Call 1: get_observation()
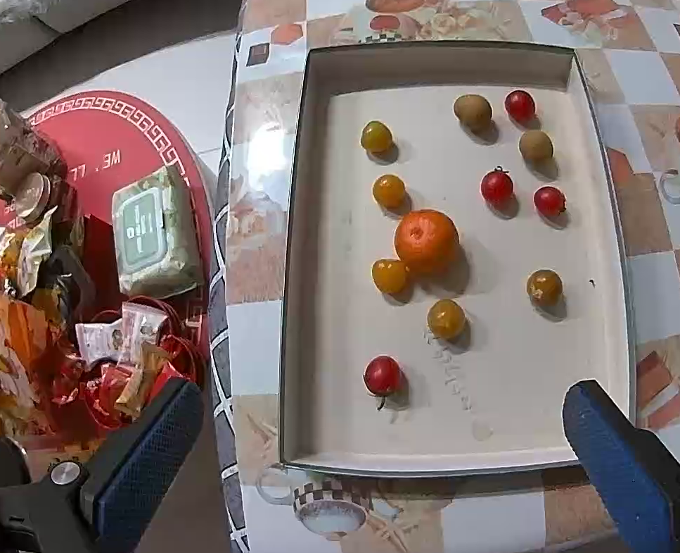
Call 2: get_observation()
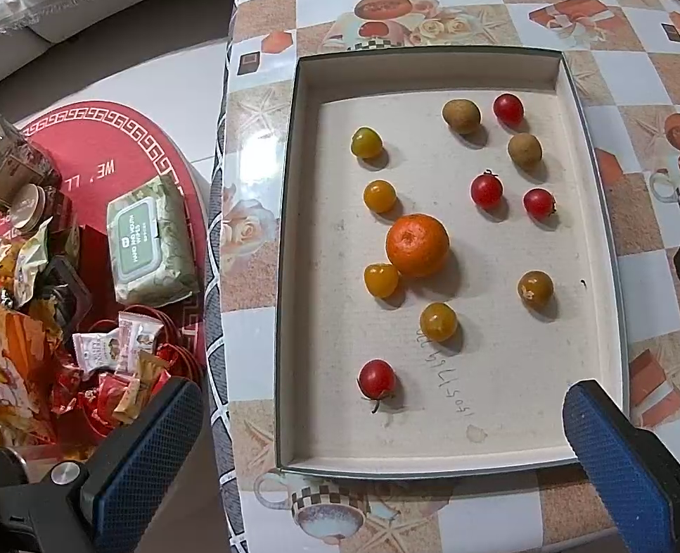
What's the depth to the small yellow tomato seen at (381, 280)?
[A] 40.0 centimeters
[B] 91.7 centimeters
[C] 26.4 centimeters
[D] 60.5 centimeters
[C]

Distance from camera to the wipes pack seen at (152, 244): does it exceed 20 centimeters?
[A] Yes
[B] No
[A]

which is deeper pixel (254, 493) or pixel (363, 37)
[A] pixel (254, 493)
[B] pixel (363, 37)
[B]

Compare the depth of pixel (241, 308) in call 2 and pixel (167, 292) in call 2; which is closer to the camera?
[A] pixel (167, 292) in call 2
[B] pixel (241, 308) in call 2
[B]

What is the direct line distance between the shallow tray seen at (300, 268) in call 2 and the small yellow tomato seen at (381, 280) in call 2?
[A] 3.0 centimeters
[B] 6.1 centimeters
[B]

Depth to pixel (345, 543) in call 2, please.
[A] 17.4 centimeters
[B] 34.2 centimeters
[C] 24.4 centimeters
[C]

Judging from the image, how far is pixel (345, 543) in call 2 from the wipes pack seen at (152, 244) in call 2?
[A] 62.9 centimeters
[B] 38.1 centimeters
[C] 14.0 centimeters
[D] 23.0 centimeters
[B]

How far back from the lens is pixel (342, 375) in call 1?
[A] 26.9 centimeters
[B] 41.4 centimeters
[A]

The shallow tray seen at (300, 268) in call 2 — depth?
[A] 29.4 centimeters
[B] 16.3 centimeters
[A]

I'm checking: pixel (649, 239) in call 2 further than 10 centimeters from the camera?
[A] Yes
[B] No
[A]

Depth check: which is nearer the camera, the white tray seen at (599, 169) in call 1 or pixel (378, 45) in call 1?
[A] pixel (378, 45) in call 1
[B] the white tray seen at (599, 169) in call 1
[B]

